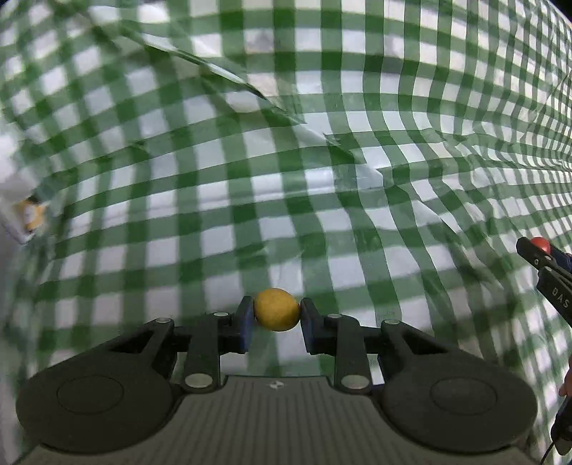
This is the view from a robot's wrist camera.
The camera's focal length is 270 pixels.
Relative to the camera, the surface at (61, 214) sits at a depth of 26.2 centimetres.
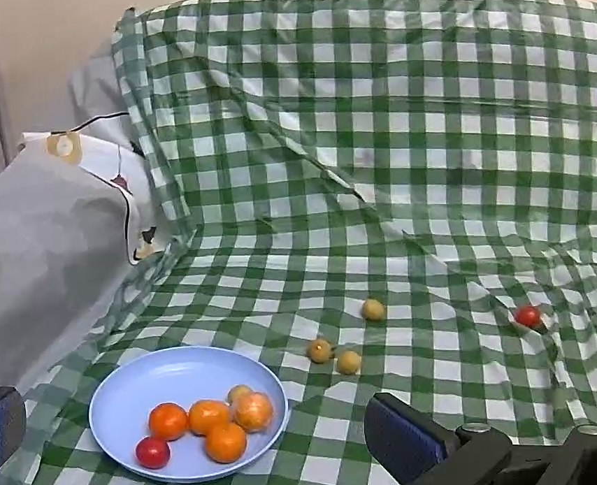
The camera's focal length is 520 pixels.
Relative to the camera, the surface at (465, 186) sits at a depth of 83.6 centimetres.
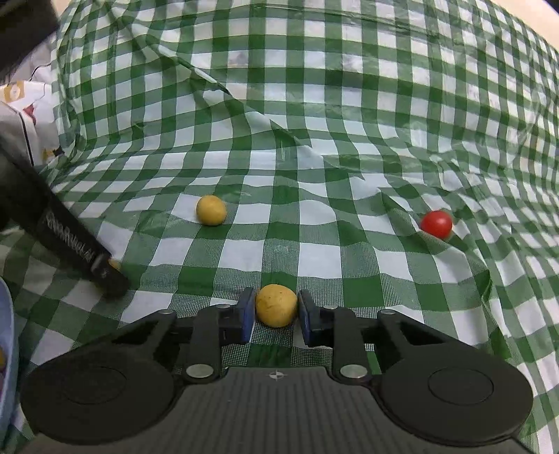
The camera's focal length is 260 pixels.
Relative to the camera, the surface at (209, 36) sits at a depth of 32.4 centimetres.
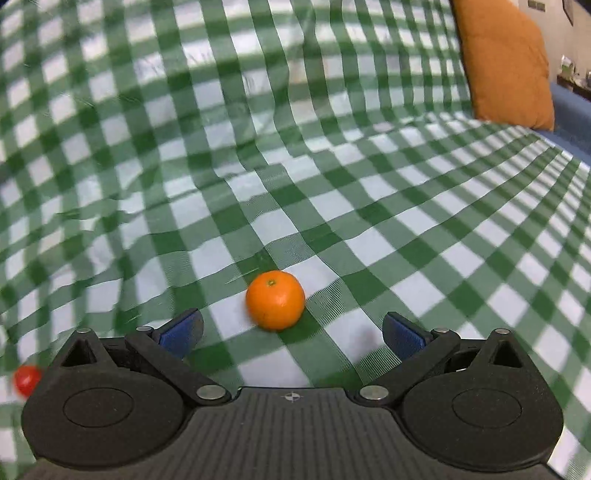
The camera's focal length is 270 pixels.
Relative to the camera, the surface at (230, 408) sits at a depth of 5.1 centimetres.
